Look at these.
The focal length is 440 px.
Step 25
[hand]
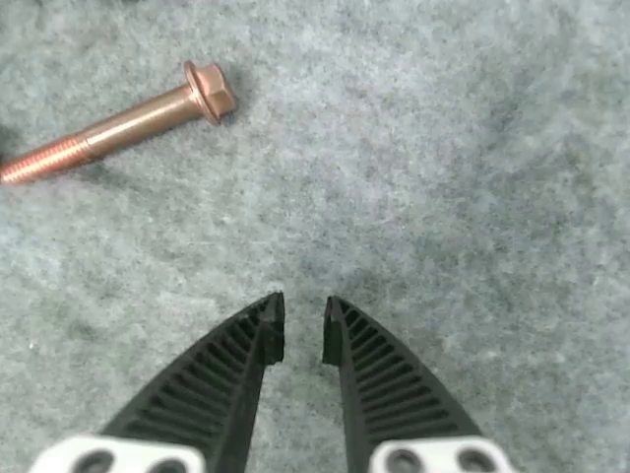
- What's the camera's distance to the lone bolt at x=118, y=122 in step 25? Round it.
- 14cm
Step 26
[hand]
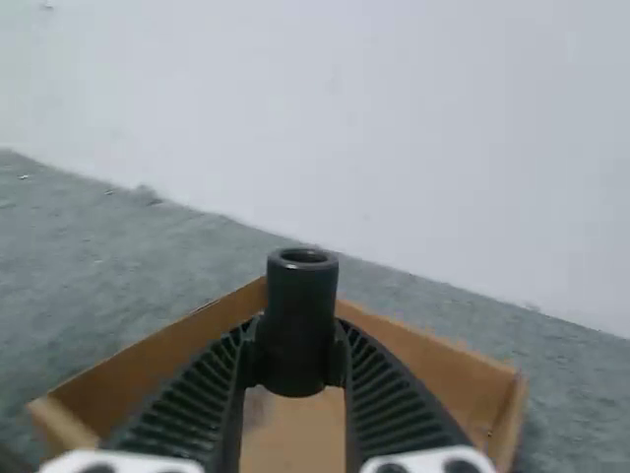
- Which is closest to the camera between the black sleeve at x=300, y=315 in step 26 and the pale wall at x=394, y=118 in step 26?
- The black sleeve
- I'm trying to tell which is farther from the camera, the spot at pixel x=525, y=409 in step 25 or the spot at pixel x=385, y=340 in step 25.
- The spot at pixel x=525, y=409 in step 25
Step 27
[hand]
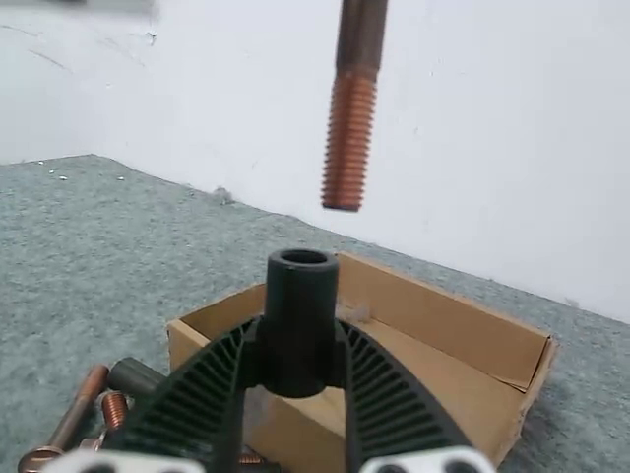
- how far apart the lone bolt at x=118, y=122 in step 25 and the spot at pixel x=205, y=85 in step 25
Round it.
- 3cm
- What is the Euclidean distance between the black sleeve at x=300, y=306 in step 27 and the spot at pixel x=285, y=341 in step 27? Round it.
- 1cm
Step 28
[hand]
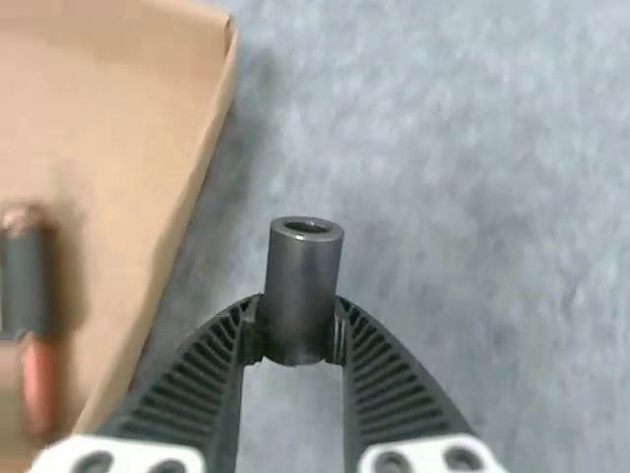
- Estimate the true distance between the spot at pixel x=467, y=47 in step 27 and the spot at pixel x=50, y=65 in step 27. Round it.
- 63cm
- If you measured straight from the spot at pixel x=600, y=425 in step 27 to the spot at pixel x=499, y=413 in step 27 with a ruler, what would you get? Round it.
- 7cm
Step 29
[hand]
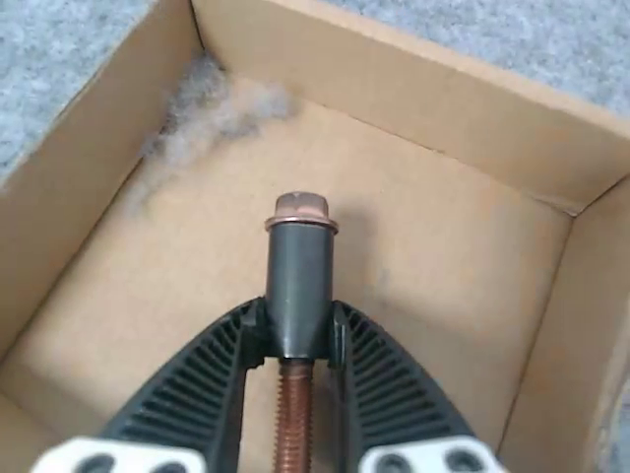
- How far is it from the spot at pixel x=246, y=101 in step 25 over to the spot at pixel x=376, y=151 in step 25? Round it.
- 5cm
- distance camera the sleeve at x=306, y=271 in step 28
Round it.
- 11cm
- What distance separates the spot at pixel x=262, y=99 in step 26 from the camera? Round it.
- 44cm
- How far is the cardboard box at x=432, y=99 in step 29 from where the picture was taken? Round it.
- 15cm
